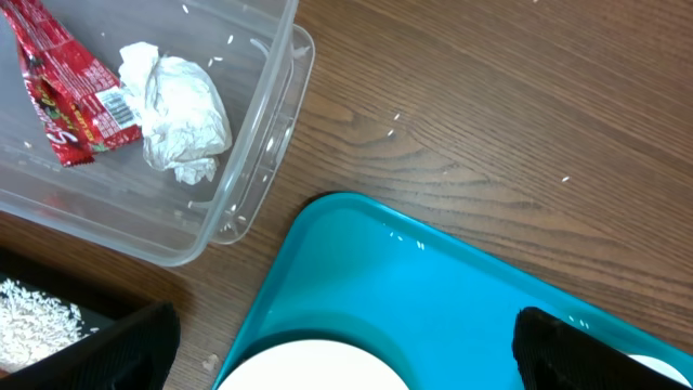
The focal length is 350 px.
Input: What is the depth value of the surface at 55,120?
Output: Roughly 250 mm
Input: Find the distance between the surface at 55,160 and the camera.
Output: Roughly 289 mm
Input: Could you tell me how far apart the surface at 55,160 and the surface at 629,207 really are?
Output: Roughly 503 mm
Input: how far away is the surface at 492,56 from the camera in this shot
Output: Roughly 308 mm
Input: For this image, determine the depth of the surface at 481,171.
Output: Roughly 311 mm
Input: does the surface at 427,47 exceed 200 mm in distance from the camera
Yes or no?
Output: Yes
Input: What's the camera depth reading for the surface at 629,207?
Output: Roughly 319 mm
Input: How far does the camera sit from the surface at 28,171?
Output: Roughly 288 mm
